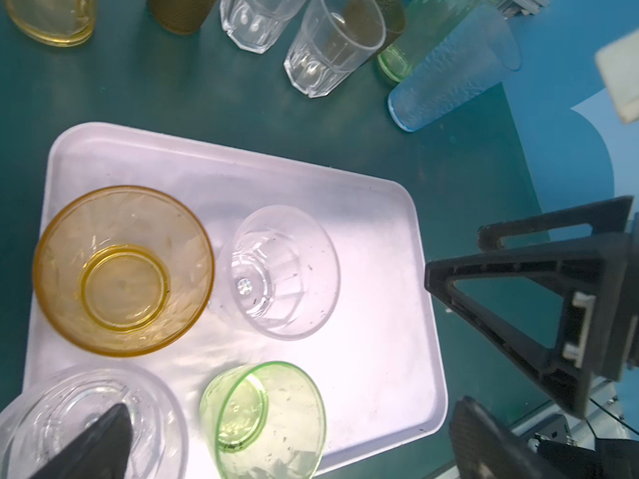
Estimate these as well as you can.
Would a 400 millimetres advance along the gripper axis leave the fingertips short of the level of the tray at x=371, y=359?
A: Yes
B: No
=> B
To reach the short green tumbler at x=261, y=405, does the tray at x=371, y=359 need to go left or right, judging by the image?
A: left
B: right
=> A
